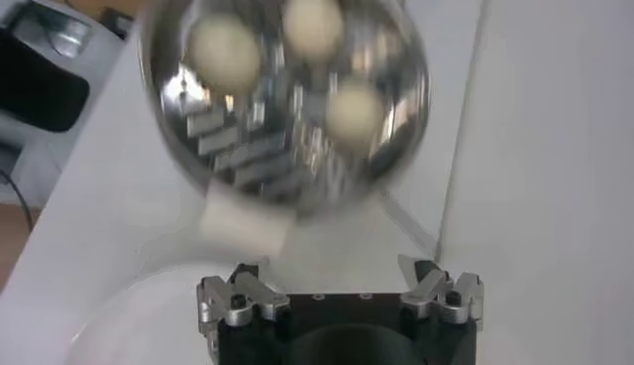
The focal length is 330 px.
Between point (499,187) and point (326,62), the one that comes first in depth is point (326,62).
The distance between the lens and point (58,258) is 41.9 cm.
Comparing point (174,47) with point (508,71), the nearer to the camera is point (174,47).
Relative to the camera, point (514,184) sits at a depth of 65.2 cm.
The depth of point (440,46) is 65.9 cm.
